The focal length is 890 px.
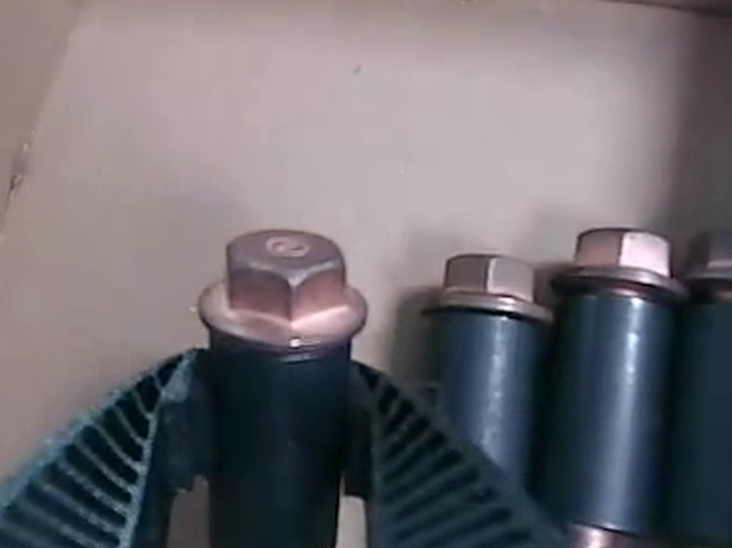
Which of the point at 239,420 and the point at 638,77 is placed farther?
the point at 638,77

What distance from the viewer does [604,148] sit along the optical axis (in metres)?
0.17

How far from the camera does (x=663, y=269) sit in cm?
13.9

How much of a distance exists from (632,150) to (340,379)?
0.248 feet

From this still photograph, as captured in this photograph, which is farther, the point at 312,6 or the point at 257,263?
the point at 312,6

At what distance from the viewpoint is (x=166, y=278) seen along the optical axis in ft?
0.53

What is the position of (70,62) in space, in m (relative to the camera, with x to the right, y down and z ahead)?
(-0.060, -0.043, 0.177)

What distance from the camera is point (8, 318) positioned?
16.2 cm

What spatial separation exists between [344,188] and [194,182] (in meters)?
0.03

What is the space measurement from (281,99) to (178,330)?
49mm

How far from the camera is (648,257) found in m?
0.14

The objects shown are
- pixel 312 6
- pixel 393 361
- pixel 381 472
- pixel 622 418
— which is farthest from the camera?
pixel 312 6

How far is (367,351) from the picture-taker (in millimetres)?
156

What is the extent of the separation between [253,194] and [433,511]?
8.4cm

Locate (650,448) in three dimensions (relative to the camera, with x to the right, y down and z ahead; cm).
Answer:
(4.1, 2.5, 13.3)

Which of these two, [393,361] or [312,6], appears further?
[312,6]

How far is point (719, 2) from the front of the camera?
16.6 centimetres

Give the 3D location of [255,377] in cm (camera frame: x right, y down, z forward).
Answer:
(-1.5, 1.4, 11.8)

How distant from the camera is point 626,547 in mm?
142

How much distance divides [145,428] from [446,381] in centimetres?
4.8

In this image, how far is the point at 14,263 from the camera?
0.17 metres

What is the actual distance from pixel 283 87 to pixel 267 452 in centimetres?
8.0

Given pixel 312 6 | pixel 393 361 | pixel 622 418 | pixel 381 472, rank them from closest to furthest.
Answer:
pixel 381 472 < pixel 622 418 < pixel 393 361 < pixel 312 6
